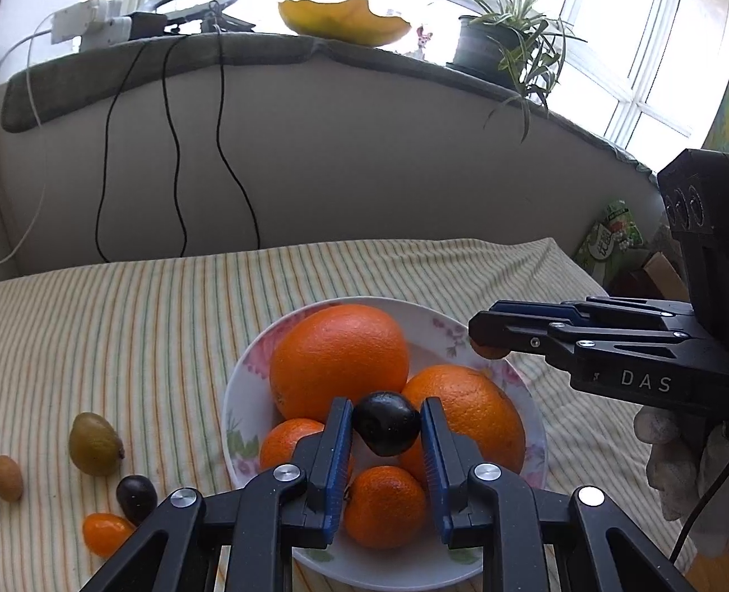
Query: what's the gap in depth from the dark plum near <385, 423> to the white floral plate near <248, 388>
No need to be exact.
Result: 58mm.
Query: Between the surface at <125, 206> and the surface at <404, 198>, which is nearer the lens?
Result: The surface at <125, 206>.
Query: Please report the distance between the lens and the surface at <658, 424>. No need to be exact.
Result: 99mm.
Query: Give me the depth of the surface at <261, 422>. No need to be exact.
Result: 159mm.
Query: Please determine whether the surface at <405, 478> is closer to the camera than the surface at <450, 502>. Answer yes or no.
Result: No.
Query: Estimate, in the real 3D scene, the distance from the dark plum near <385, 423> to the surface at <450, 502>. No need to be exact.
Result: 42mm.
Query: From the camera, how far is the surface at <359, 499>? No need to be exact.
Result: 119mm.
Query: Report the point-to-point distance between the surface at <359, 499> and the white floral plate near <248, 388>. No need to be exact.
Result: 81mm.
